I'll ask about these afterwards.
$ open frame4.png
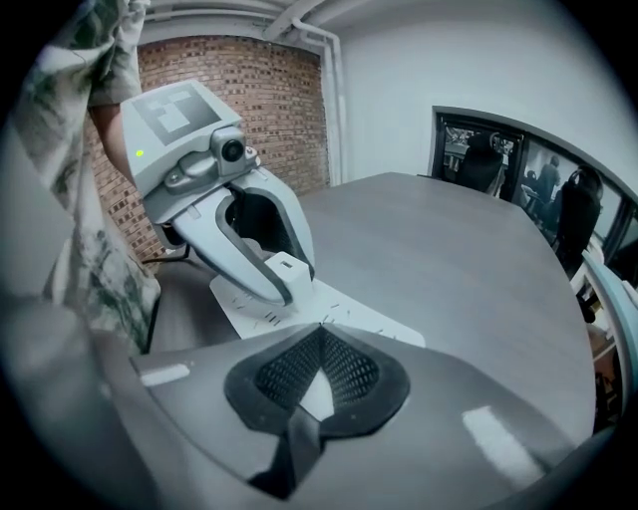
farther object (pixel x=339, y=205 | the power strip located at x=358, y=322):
pixel x=339, y=205
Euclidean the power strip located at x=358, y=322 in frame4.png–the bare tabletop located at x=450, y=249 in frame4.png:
21 cm
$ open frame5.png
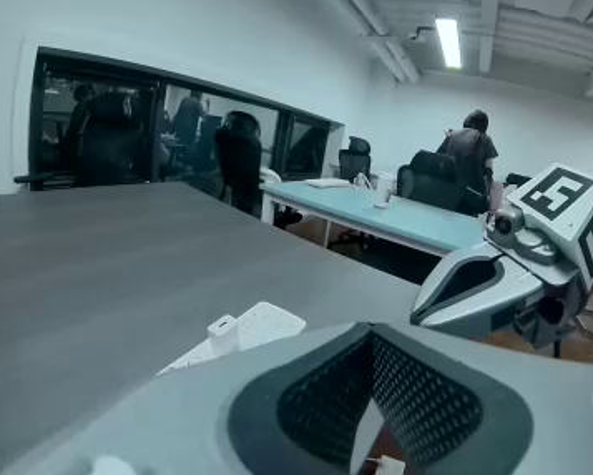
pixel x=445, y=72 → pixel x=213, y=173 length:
353 cm
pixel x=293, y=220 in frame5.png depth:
180 cm
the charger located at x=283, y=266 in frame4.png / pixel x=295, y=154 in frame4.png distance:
187 cm
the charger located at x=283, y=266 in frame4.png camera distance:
11 cm
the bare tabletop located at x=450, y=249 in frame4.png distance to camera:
20 cm
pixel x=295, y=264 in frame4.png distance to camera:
11 cm
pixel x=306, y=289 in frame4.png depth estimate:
12 cm
